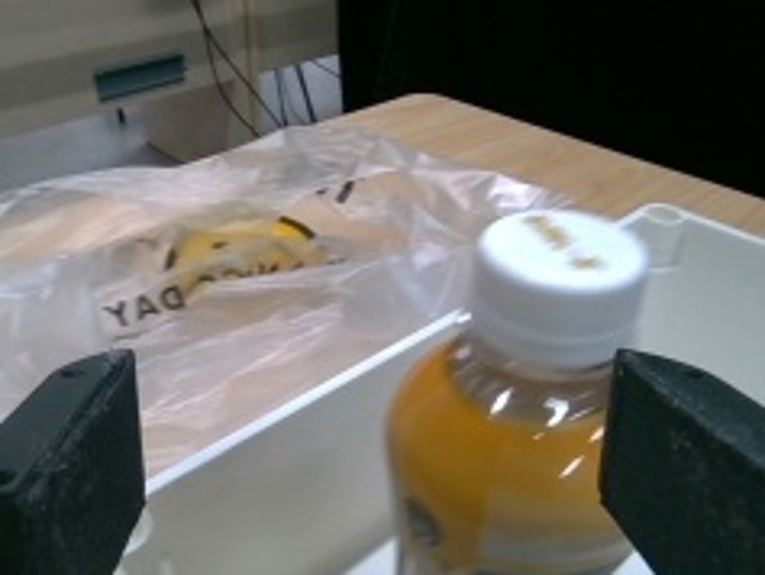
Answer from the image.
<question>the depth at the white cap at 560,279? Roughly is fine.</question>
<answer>About 5 in.</answer>
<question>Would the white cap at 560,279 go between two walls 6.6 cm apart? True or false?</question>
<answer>True.</answer>
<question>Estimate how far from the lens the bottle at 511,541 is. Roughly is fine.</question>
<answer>About 5 in.</answer>
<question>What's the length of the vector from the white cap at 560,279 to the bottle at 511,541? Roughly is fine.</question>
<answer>About 2 in.</answer>
